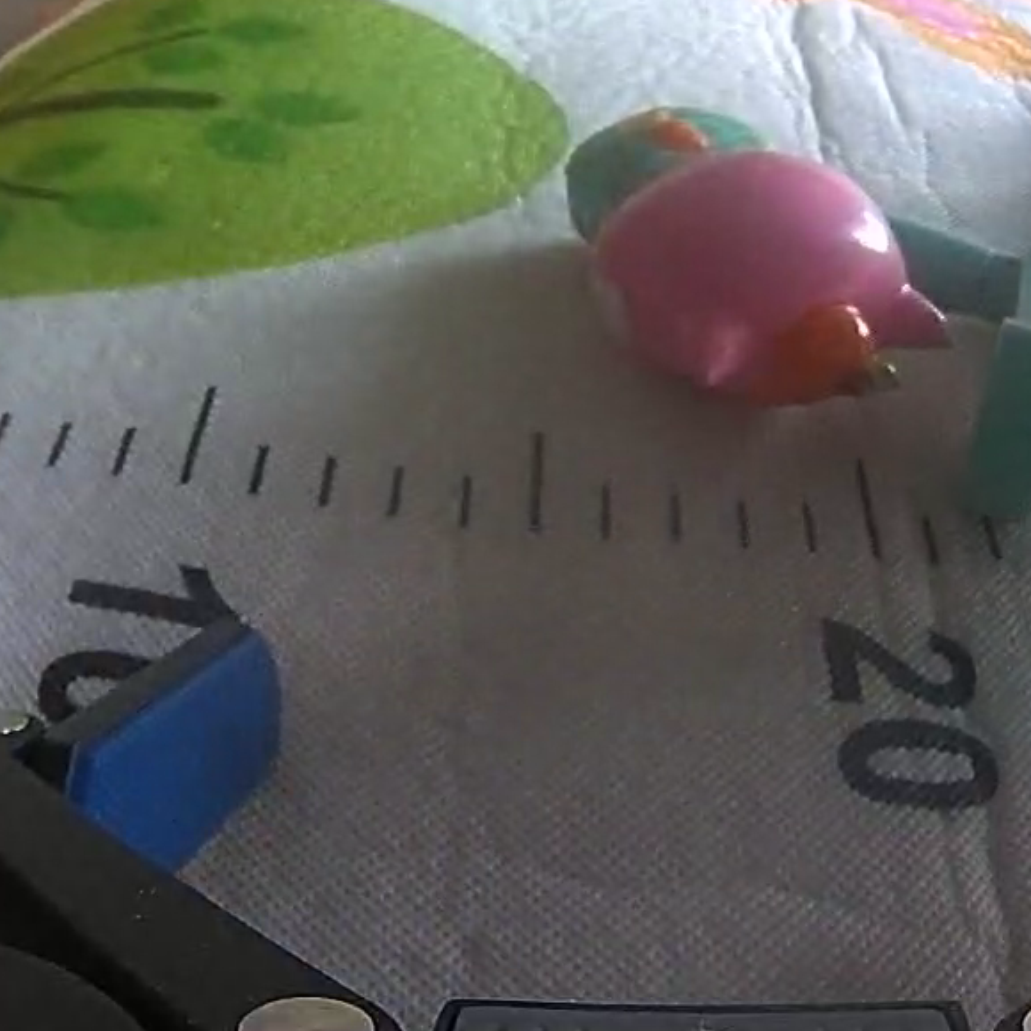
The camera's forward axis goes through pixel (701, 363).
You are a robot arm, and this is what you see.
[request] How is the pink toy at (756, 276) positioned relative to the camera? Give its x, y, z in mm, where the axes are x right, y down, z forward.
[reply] (9, -7, 196)
